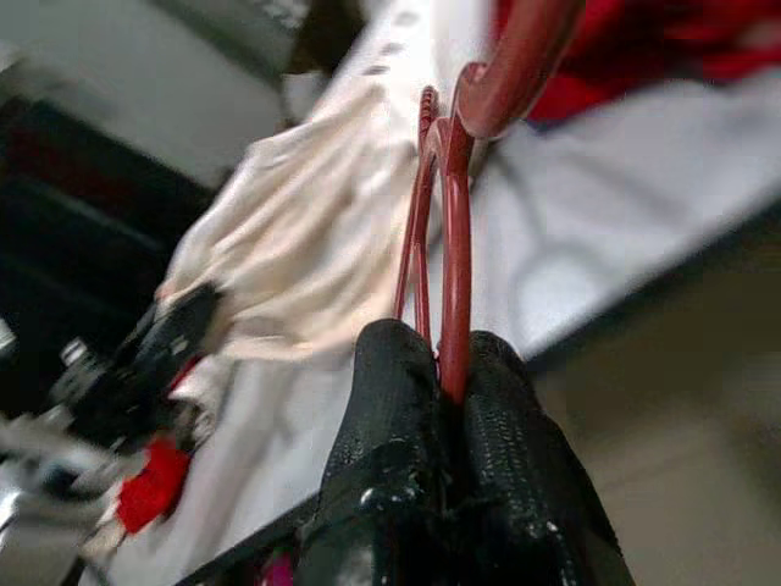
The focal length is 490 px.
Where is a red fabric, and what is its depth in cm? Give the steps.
Position in the image: (148, 495)
Edges: (126, 527), (178, 450)
Size in pixels = √((178 − 126)² + (527 − 450)²) = 93 px
True size ≈ 8.9 cm
Depth = focal length × true size / size in pixels = 490 × 8.9 / 93 = 46.9 cm
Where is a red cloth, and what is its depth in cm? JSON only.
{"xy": [720, 54], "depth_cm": 14.8}
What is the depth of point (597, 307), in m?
0.162
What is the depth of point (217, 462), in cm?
41.2
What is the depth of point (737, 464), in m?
0.797
